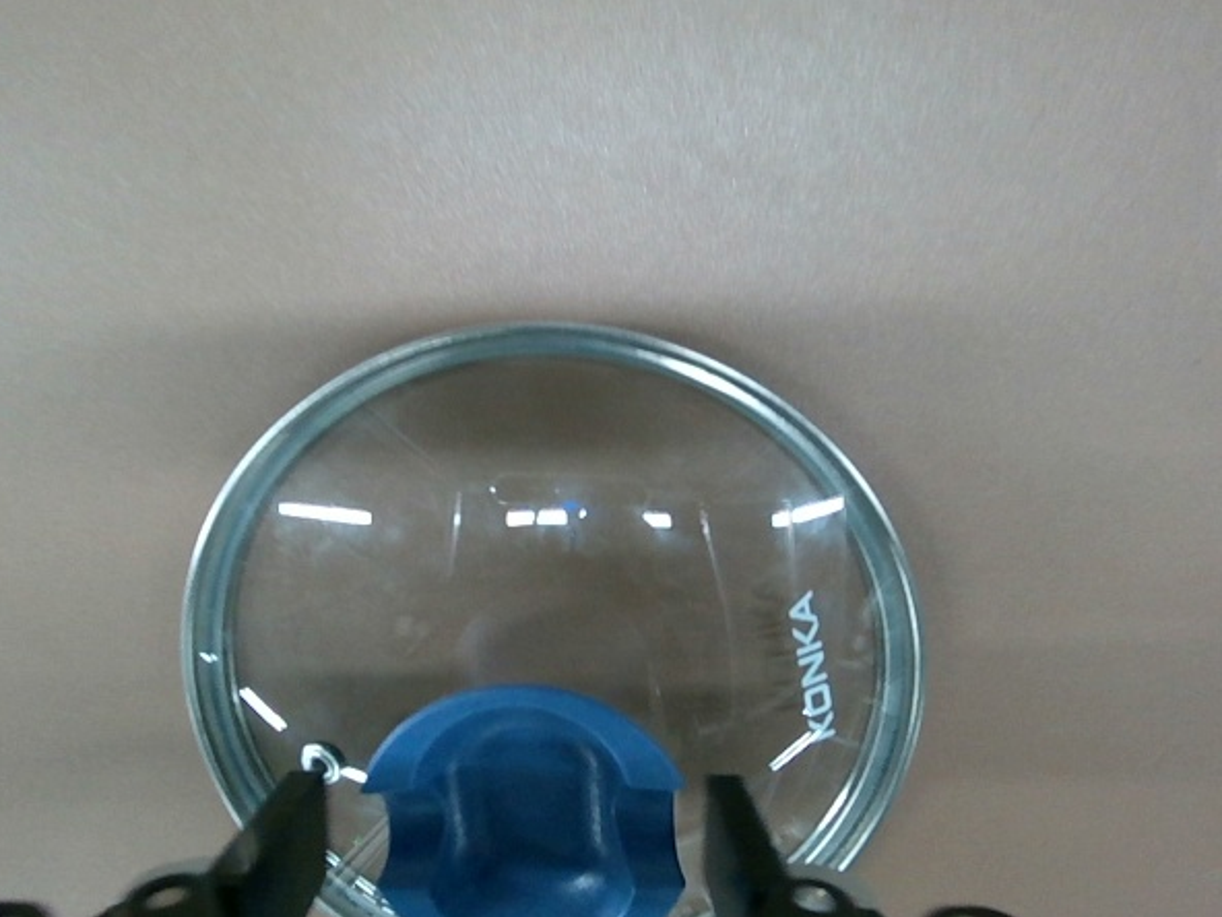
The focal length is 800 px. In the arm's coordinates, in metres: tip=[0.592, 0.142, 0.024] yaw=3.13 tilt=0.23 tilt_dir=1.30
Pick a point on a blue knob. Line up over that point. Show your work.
Blue knob: at (519, 835)
Where the gripper would land: (517, 803)
Error right in the picture ~ 0.003 m
Error up in the picture ~ 0.004 m
Picture right, in the arm's axes = (cos(yaw), sin(yaw)) = (cos(3.13), sin(3.13)) = (-1.000, 0.012)
Picture up, in the arm's axes = (-sin(yaw), cos(yaw)) = (-0.012, -1.000)
Move = error right * picture right + error up * picture up = 0.003 * (-1.000, 0.012) + 0.004 * (-0.012, -1.000) = (-0.003, -0.004) m
New position = tip + move = (0.592, 0.142) + (-0.003, -0.004) = (0.589, 0.138) m
Distance to move = sqrt((-0.003)**2 + (-0.004)**2) = 0.005 m
Lined up already (within 0.02 m)? 0.005 < 0.02, so yes
